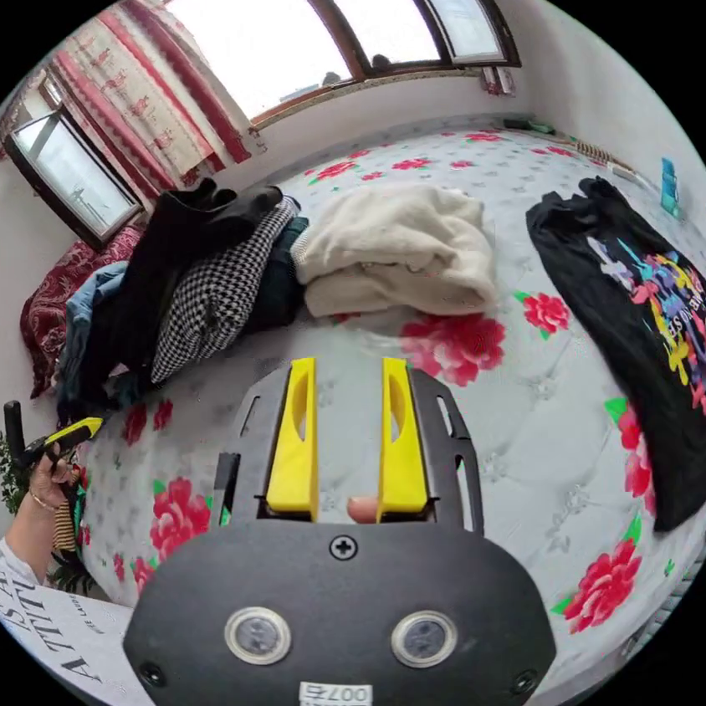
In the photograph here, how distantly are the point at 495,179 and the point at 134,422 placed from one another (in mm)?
1351

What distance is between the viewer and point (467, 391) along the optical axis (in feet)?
0.948

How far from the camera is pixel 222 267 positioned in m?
0.309

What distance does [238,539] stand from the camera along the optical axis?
0.040m

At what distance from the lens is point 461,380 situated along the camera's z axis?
300mm

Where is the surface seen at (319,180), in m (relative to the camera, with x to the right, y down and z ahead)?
(-0.147, -0.819, 0.943)

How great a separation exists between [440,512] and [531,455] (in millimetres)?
264

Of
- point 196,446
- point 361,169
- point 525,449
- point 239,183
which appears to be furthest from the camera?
point 239,183

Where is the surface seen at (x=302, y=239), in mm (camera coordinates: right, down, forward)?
(-90, -209, 400)

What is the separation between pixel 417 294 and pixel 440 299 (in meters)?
0.036

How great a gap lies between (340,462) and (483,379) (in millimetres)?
220

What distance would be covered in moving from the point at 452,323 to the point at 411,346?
76mm

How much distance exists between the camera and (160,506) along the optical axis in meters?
0.330

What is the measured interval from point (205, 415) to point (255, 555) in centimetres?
47.7

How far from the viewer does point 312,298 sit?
16.40 inches

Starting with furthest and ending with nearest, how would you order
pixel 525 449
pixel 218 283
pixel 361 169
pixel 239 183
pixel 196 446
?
pixel 239 183 > pixel 361 169 > pixel 196 446 > pixel 218 283 > pixel 525 449

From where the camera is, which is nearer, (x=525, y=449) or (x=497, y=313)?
(x=525, y=449)

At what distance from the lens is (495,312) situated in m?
0.334

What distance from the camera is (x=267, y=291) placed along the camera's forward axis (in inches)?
14.69

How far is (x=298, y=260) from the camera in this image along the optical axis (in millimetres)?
396

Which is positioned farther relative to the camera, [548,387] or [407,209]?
[407,209]

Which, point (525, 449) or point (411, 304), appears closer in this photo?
point (525, 449)

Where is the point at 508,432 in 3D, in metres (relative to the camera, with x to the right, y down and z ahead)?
(0.192, 0.094, 0.245)
